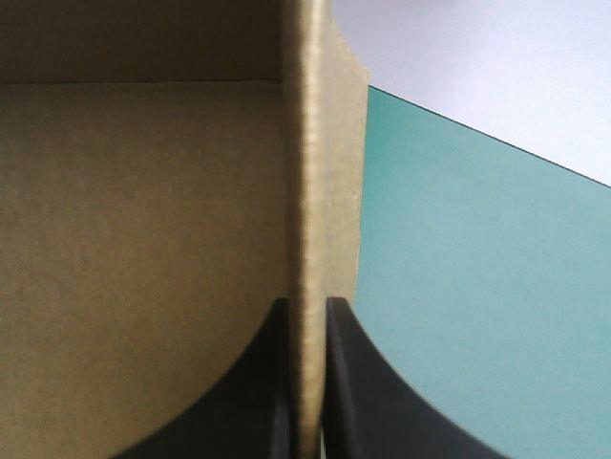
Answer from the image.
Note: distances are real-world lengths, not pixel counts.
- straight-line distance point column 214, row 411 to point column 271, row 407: 0.8 centimetres.
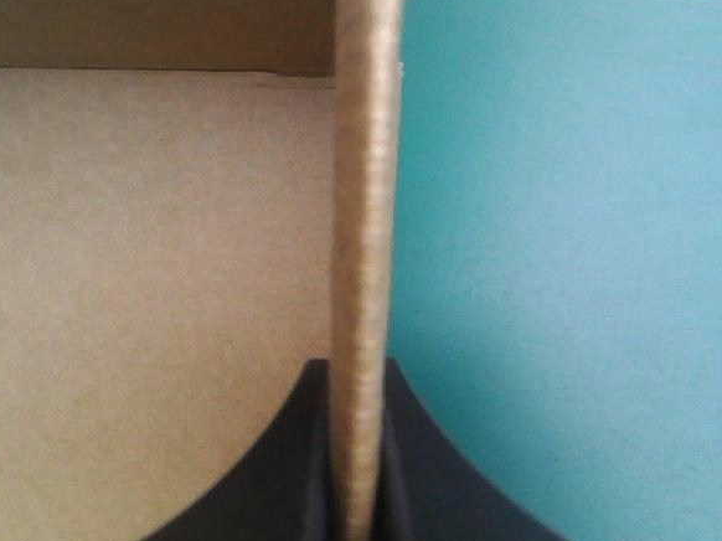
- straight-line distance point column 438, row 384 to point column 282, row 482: 30.5 centimetres.
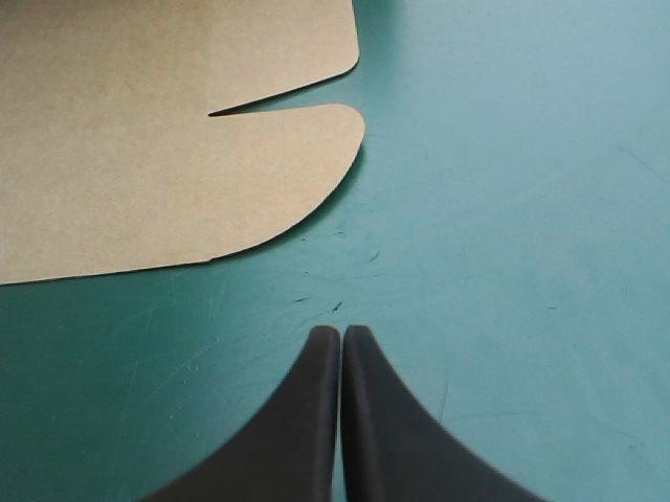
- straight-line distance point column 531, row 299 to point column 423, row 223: 6.2 centimetres.
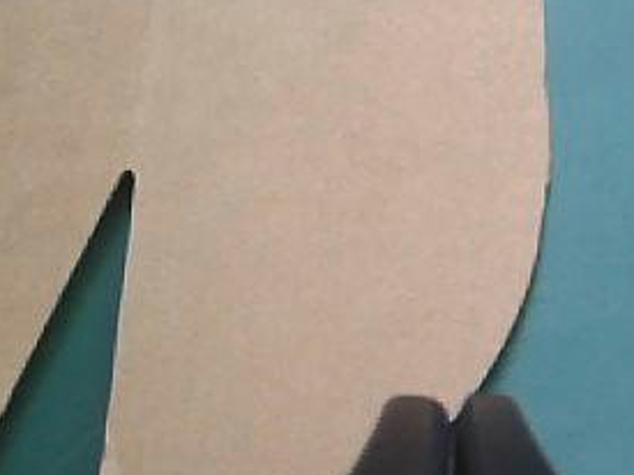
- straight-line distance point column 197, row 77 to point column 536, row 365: 10.7 centimetres.
